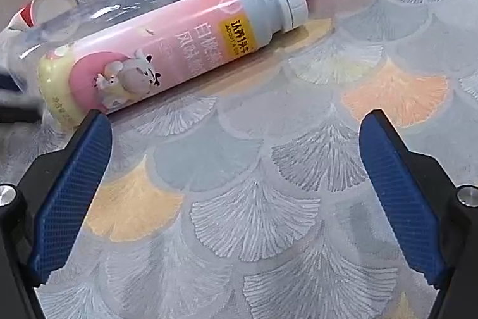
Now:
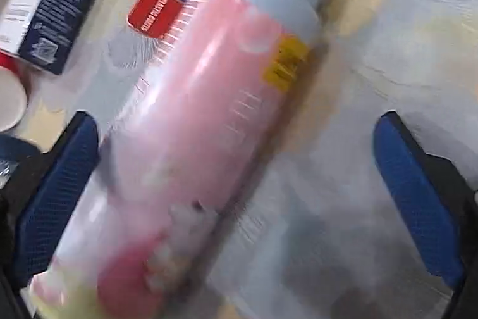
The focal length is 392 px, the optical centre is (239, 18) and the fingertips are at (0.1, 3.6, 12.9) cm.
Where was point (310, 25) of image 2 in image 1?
[264, 35]
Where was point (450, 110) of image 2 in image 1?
[321, 97]
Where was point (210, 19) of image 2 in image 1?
out of view
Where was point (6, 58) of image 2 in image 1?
out of view
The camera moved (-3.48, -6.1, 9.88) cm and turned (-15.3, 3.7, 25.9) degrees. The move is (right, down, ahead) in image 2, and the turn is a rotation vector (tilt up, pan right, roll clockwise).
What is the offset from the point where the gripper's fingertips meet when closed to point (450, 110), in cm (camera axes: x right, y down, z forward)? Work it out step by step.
In image 1: (321, 97)
Lens distortion: too large to triangulate
Estimated depth ~ 11.0 cm
Right of the camera ~ 6.8 cm
Down from the camera ~ 2.9 cm
From the fingertips = (right, down, depth) - fingertips = (6.8, 2.9, 11.0) - (0.1, 3.6, 12.9) = (6.7, -0.7, -1.9) cm
Between the fingers? no
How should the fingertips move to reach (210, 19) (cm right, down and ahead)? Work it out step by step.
In image 1: out of view, so can't triangulate
Estimated depth ~ 12.1 cm
Right of the camera = (x - centre x) * depth / focal length = (210 - 239) * 12.1 / 392 = -0.9 cm
Down from the camera = (y - centre y) * depth / focal length = (19 - 18) * 12.1 / 392 = 0.0 cm
From the fingertips = (right, down, depth) - fingertips = (-0.9, 0.0, 12.1) - (0.1, 3.6, 12.9) = (-1.0, -3.6, -0.8) cm
Between the fingers? no
